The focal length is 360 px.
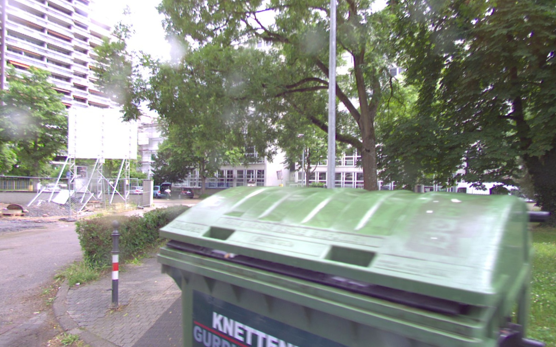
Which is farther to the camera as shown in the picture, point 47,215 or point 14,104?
point 14,104

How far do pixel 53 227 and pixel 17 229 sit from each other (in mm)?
1299

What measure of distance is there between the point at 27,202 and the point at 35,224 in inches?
522

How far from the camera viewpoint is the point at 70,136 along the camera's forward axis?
28.5m

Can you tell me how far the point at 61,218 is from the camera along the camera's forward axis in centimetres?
1766

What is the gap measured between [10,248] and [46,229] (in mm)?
5460

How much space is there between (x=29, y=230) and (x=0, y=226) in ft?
7.98

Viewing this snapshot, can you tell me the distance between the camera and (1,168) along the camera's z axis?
53170 mm

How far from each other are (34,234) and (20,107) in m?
23.1

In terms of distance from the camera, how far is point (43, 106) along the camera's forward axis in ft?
91.7

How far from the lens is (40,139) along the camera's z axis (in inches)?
1067

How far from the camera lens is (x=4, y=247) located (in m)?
9.08

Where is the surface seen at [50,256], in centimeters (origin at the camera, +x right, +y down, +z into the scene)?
(-577, 188, 777)

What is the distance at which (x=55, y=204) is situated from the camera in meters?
21.3

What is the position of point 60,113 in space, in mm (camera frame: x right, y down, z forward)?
(-20104, -4963, 28694)

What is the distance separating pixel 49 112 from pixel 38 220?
1495cm

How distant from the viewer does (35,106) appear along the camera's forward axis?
30.2m

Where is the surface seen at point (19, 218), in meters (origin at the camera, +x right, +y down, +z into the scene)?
(-13.33, 2.10, 15.87)

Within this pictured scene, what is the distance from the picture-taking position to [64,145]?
1125 inches
